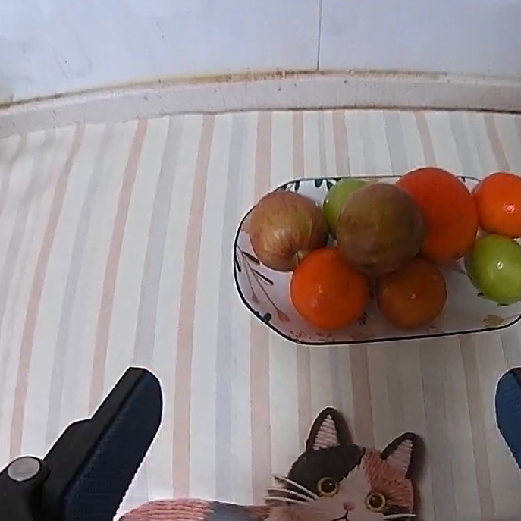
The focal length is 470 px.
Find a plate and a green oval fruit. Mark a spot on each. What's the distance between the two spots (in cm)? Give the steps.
Plate: pixel (262, 287), depth ≈ 38.6 cm
Green oval fruit: pixel (497, 262), depth ≈ 36.3 cm
Offset across the image ≈ 19.5 cm
Depth offset = 38.6 − 36.3 = 2.3 cm
Total distance = √(offset across the image² + depth offset²) = √(19.5² + 2.3²) = 19.6 cm
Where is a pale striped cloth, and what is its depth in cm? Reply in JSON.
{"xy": [89, 255], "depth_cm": 40.9}
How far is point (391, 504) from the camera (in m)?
0.32
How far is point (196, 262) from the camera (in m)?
0.41
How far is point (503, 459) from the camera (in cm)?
33.3
